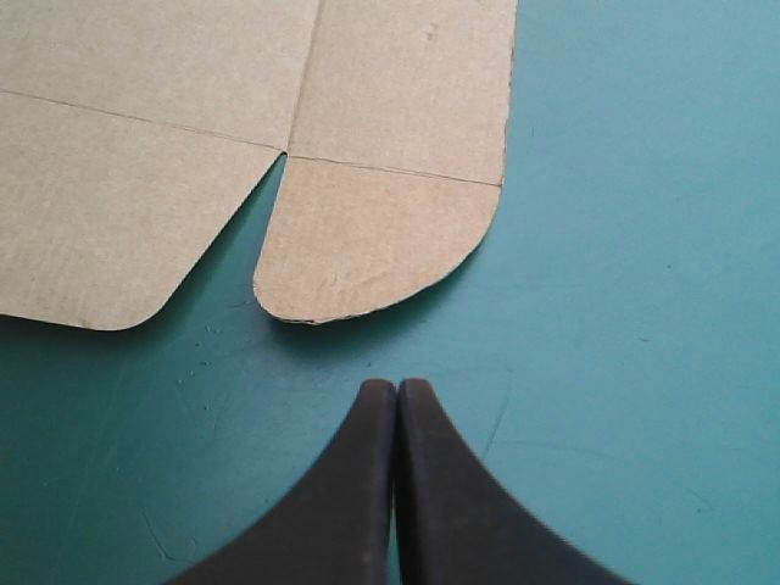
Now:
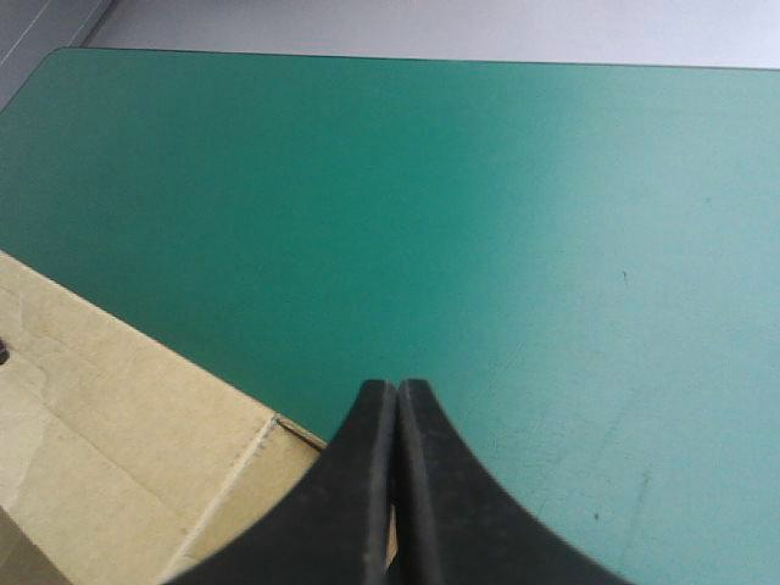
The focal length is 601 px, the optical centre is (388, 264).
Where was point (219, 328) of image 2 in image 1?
out of view
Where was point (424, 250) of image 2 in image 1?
out of view
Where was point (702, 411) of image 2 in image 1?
out of view
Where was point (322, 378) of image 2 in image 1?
out of view
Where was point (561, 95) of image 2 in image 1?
out of view
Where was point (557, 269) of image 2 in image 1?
out of view
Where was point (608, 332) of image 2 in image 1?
out of view
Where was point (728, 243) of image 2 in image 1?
out of view
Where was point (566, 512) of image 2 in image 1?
out of view
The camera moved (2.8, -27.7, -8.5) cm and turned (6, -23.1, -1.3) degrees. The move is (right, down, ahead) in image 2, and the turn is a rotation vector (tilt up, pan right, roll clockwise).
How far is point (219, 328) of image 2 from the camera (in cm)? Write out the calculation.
Match in image 1: out of view, so can't triangulate
Depth ≈ 53.8 cm
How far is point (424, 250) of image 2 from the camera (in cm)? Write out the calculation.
Match in image 1: out of view, so can't triangulate
Depth ≈ 51.5 cm
